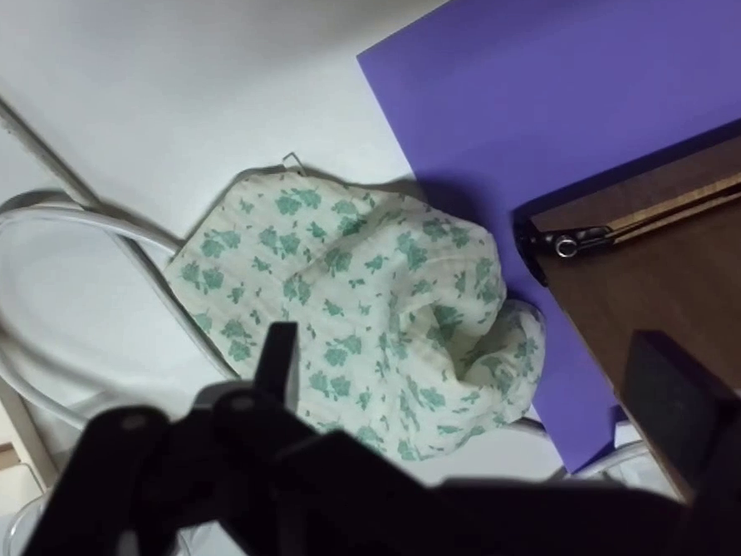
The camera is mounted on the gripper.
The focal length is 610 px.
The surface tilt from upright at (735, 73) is 89 deg.
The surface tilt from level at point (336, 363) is 3 deg.
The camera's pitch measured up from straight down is 20 deg.
